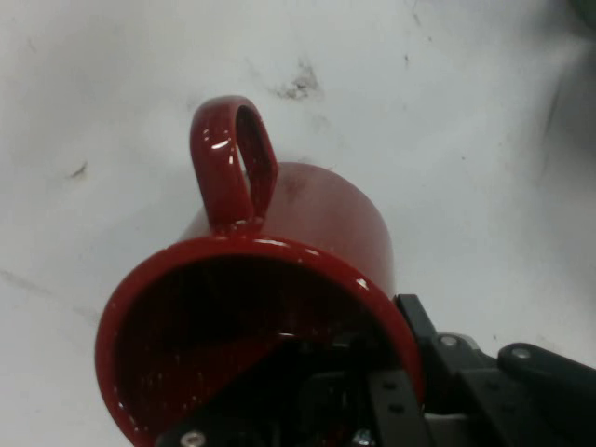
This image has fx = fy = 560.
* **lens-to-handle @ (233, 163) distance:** 5.2 in
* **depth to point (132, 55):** 10.1 in
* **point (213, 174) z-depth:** 5.2 in
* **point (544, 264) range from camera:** 9.5 in
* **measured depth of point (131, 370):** 6.4 in
